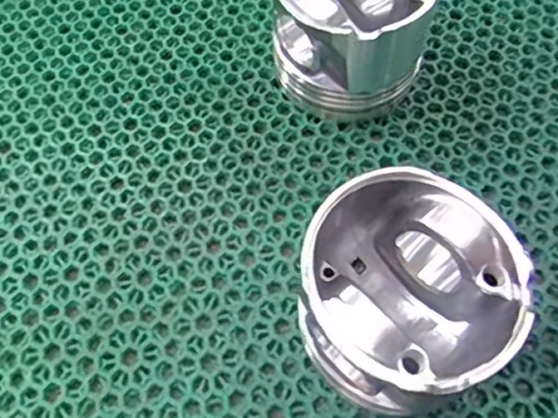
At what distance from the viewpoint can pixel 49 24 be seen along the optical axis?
0.434 meters

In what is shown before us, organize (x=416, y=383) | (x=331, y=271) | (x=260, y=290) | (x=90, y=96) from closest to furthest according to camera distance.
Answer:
(x=416, y=383) → (x=331, y=271) → (x=260, y=290) → (x=90, y=96)

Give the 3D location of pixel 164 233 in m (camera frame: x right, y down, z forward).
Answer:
(-0.069, 0.014, 0.368)

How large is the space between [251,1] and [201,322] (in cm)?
23.3

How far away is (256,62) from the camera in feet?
1.371

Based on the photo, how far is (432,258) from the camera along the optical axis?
30.6cm

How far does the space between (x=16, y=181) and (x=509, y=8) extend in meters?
0.356

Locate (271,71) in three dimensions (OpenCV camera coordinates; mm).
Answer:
(-5, -94, 413)

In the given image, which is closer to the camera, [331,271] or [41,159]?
[331,271]

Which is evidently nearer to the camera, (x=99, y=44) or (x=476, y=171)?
(x=476, y=171)

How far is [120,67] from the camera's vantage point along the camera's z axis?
16.41 inches

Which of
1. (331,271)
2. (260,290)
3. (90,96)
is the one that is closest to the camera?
(331,271)

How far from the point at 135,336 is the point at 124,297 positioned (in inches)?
0.90

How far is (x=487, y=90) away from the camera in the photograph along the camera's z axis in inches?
15.96

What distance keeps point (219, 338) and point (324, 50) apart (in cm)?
16.7

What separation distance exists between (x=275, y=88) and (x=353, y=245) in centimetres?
13.5

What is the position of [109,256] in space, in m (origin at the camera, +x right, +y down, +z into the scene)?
(-0.100, 0.027, 0.363)

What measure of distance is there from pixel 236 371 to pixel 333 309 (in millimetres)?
95

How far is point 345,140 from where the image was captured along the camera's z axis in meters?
0.392

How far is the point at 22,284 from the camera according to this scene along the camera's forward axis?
35.7 cm

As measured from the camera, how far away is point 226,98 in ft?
1.331

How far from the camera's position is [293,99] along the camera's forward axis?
400mm

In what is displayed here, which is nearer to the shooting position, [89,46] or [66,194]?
[66,194]
